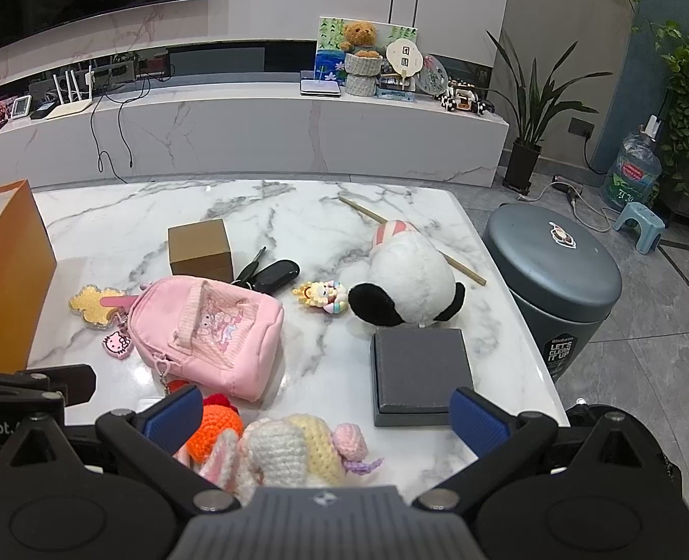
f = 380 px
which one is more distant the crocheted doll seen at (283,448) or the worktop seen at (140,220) the worktop
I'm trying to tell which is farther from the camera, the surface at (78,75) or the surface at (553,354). the surface at (78,75)
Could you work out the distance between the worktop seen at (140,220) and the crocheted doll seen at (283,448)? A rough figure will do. 39 centimeters
